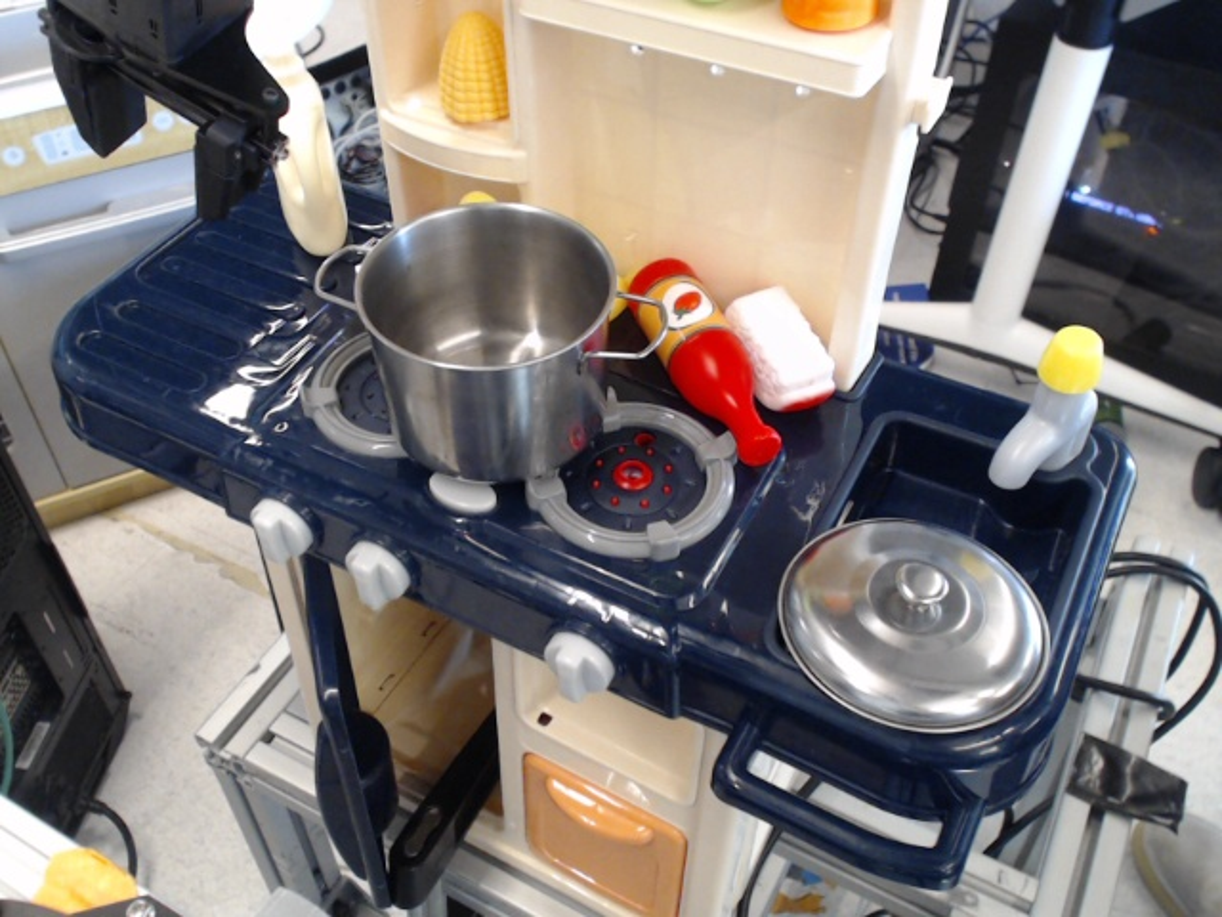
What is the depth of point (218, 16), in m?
0.395
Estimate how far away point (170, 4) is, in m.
0.368
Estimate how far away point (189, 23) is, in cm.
38.3
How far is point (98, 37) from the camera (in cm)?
41.0
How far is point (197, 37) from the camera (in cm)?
39.1
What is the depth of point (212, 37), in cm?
39.9
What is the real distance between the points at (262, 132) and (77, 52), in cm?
7.2
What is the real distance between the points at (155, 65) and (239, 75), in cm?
2.7
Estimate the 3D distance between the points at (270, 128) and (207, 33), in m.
0.037
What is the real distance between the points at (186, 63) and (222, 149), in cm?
2.9
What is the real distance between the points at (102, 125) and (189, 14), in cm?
8.2
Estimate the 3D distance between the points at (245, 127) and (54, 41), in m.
0.073
